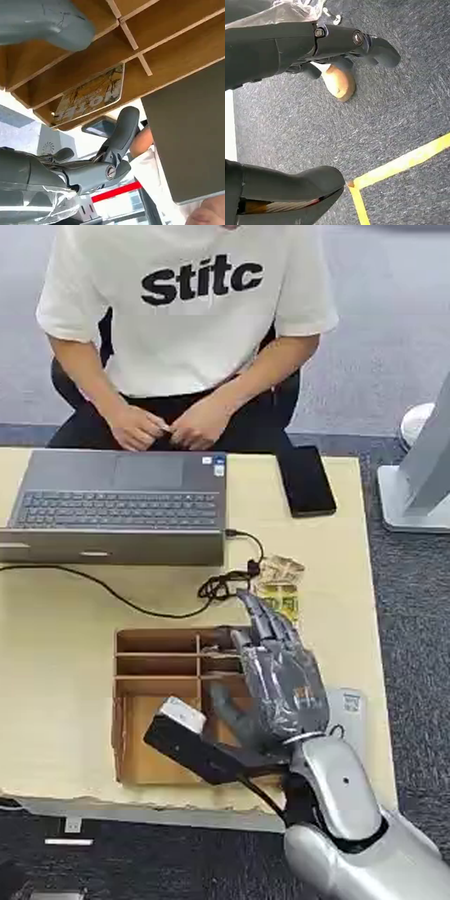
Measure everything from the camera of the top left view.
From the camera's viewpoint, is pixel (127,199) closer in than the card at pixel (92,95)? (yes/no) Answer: No.
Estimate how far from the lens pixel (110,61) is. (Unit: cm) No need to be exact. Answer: 15cm.
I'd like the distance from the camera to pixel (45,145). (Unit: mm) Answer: 1264mm.
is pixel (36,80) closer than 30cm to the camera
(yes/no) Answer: Yes.
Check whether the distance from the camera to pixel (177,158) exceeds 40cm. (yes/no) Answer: No.
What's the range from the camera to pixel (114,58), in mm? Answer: 149mm.
